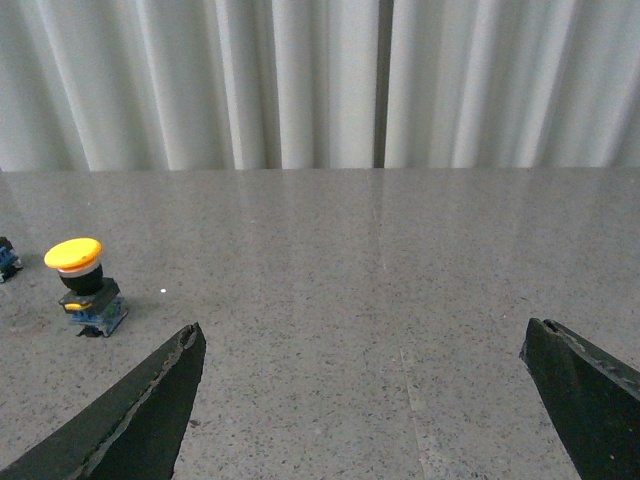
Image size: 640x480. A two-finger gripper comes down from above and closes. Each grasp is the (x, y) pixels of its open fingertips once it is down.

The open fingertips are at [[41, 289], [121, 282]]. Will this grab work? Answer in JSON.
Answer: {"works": true}

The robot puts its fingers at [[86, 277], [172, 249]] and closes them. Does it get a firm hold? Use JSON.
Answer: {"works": false, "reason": "finger_hits_object"}

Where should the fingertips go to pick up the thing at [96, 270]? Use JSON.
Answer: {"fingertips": [[41, 296], [123, 269]]}

